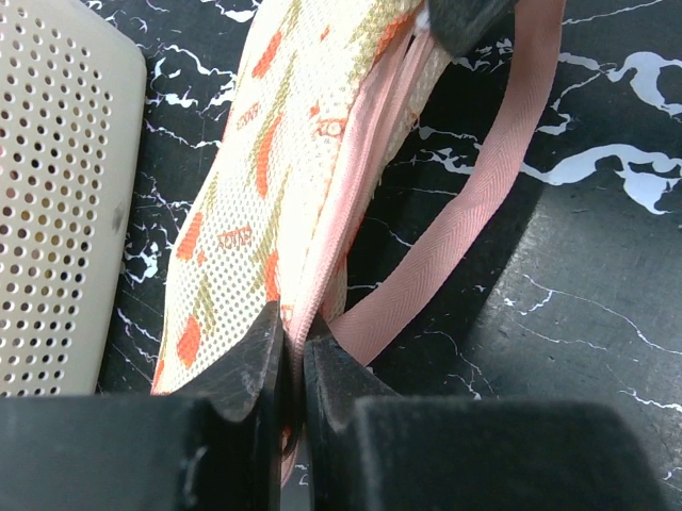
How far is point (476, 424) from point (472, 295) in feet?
0.62

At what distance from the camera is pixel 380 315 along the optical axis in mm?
200

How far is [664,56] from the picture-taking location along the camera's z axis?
7.80 inches

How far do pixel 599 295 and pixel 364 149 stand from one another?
0.410 feet

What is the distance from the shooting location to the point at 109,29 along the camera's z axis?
298mm

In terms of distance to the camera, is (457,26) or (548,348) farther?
(548,348)

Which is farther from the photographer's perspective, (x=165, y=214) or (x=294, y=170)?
(x=165, y=214)

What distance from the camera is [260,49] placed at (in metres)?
0.19

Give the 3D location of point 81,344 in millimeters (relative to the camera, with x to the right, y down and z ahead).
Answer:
(-166, 57, 280)

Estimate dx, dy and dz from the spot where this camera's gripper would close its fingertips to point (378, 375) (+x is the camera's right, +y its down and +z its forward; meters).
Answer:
(0.033, 0.038, 0.078)

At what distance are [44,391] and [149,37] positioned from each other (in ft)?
0.88

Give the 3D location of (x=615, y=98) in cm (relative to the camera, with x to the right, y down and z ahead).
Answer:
(11.5, -6.6, 20.3)

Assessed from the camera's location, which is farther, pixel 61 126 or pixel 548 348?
pixel 61 126

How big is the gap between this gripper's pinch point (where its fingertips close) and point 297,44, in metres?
0.09

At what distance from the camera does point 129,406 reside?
32mm

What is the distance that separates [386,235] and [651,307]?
0.370ft

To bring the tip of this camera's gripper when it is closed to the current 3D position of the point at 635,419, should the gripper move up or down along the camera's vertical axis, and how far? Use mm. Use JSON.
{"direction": "down", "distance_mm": 42}

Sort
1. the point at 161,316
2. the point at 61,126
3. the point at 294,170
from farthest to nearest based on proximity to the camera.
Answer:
the point at 161,316
the point at 61,126
the point at 294,170

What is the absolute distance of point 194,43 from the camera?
0.32 m

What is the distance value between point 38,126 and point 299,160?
203 millimetres

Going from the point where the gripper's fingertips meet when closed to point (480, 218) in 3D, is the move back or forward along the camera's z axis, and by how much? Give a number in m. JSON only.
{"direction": "forward", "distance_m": 0.064}

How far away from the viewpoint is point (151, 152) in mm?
322

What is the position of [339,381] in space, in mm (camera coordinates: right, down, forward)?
(0, 23, 84)

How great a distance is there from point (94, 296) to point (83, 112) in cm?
11.7

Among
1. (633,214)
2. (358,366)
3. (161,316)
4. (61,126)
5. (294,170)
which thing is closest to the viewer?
(358,366)

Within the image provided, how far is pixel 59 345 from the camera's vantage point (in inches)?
10.40

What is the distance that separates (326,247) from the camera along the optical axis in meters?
0.12
